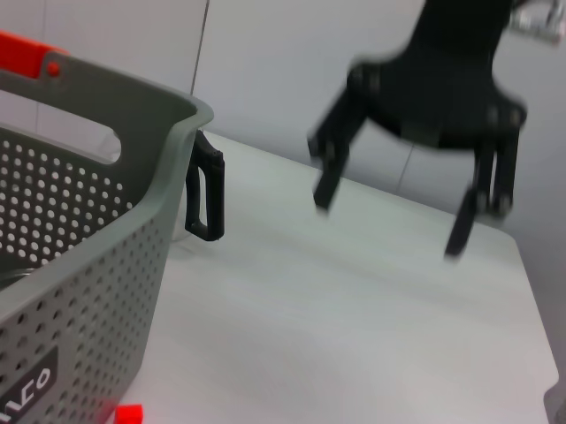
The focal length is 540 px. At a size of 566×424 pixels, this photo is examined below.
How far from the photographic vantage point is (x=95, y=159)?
37.2 centimetres

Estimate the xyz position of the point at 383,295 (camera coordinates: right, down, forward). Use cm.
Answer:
(11.4, 8.7, 58.2)

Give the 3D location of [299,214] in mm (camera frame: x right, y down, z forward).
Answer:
(30, -2, 726)

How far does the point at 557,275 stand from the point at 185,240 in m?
0.670

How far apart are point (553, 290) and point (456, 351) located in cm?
50.7

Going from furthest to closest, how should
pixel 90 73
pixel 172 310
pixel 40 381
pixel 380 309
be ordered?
pixel 380 309, pixel 172 310, pixel 90 73, pixel 40 381

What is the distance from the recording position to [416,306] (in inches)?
22.89

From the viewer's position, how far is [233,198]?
2.355ft

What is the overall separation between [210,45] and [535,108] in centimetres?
52.9

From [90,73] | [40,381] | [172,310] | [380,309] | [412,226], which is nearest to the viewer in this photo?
[40,381]

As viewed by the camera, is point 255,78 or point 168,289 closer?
point 168,289

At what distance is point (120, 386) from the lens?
13.16 inches

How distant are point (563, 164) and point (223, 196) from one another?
59.7cm

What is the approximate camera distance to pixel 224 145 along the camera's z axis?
918mm

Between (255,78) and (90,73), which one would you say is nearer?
(90,73)

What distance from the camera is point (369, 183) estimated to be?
93.7 centimetres

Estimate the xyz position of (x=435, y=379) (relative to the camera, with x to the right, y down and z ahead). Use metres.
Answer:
(0.138, 0.143, 0.473)

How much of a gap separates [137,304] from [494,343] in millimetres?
397

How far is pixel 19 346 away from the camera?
0.197 metres

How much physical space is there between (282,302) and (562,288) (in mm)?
632

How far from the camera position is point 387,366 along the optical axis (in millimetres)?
470

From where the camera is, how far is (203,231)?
0.550m

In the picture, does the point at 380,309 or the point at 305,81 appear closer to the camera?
the point at 380,309
